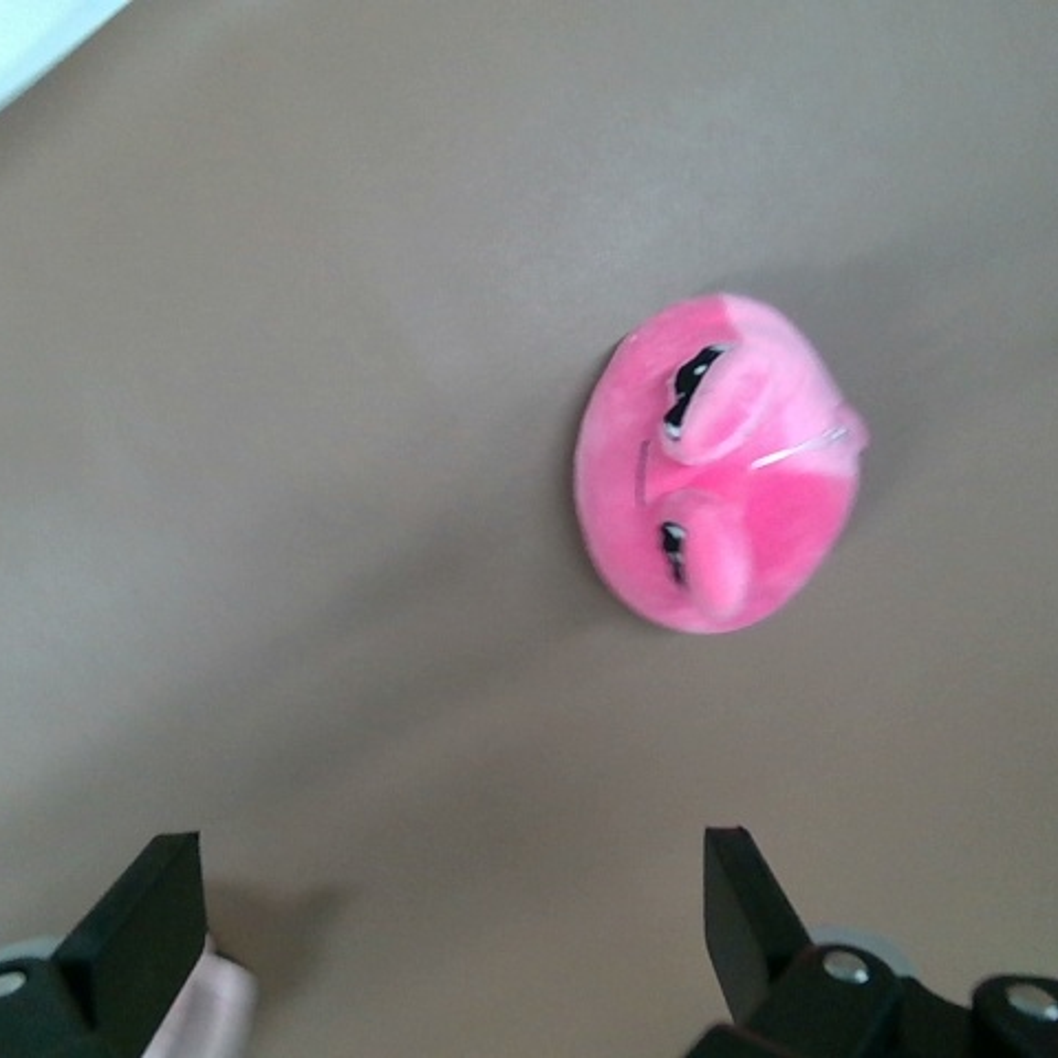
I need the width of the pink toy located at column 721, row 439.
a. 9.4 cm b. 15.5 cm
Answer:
b
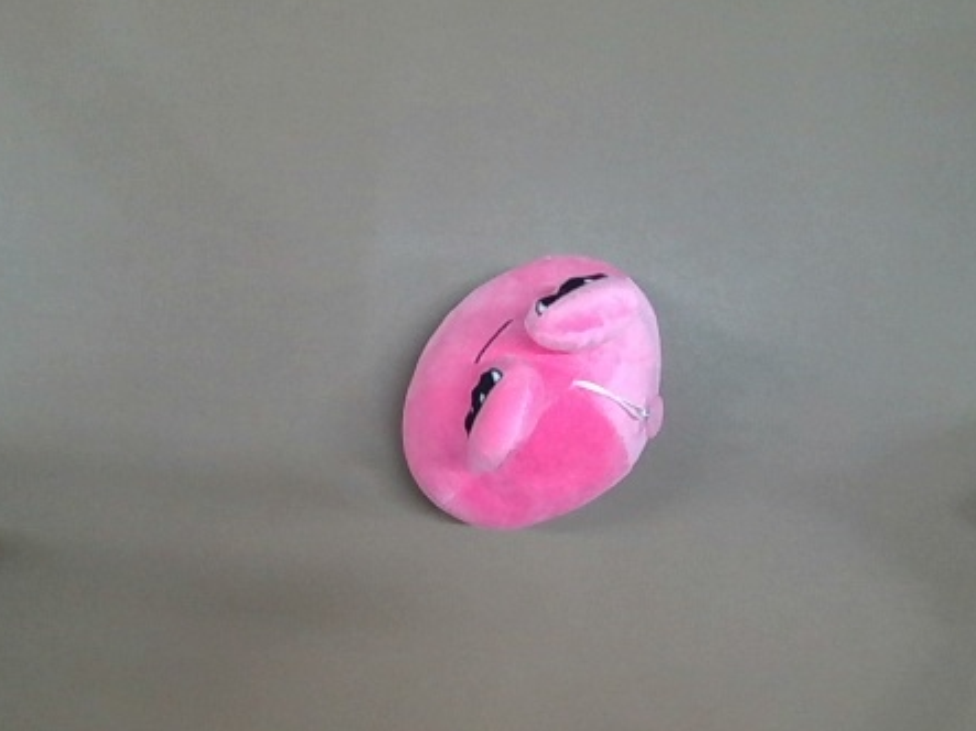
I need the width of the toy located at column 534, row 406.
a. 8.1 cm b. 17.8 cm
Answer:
b
